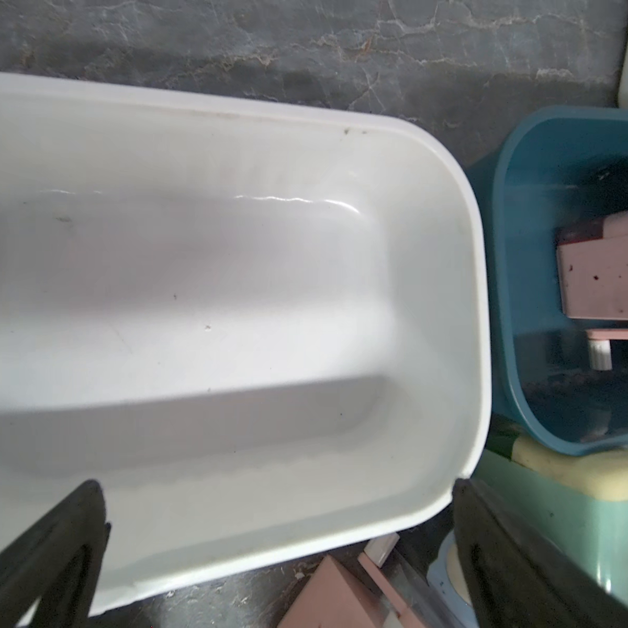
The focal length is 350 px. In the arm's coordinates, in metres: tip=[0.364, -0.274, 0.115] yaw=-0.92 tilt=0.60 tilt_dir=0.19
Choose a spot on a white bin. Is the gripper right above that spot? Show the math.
White bin: pixel (160, 293)
Spot straight below the gripper: (222, 415)
Offset right in the image ≈ -0.033 m
Offset up in the image ≈ 0.061 m
Image right, in the arm's axes = (cos(yaw), sin(yaw)) = (cos(-0.92), sin(-0.92)) = (0.606, -0.796)
Image up, in the arm's axes = (-sin(yaw), cos(yaw)) = (0.796, 0.606)
Move = offset right · image right + offset up · image up = -0.033 · (0.606, -0.796) + 0.061 · (0.796, 0.606) = (0.029, 0.063) m
Goal = tip + move = (0.364, -0.274) + (0.029, 0.063) = (0.393, -0.211) m
Distance to move = √(0.029² + 0.063²) = 0.069 m
Lined up (within 0.02 m)? 0.069 ≥ 0.02, so no
